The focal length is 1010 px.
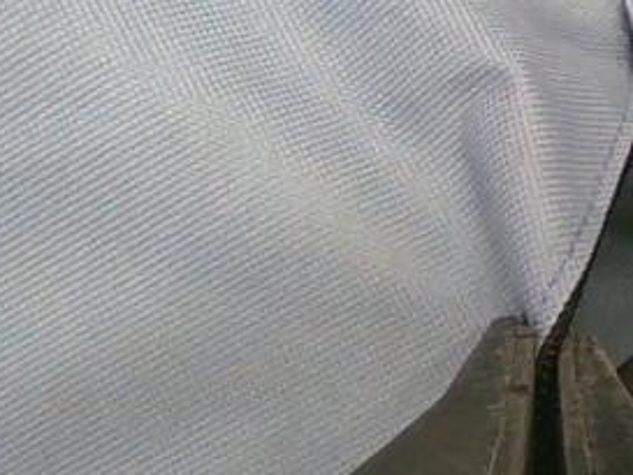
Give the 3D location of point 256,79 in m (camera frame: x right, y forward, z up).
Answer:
(-0.009, 0.182, 0.027)

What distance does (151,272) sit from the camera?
0.182 m

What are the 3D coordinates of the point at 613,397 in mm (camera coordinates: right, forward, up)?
(32, 106, -18)

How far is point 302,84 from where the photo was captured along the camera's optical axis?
180 millimetres

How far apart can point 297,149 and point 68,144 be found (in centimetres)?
4.0

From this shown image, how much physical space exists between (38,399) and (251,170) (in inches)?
2.05

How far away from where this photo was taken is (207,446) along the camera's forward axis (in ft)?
0.575

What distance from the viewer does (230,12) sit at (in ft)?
0.605

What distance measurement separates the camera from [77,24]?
0.186 metres

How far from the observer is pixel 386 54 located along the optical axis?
17.6cm

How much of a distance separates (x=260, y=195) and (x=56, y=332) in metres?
0.041

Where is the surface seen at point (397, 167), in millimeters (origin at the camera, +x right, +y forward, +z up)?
(14, 172, 12)

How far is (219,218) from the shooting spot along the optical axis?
17.9cm

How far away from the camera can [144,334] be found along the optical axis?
18.1 centimetres

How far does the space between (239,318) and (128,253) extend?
0.077ft

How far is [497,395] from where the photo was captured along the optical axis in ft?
0.359

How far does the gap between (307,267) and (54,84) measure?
5.5cm
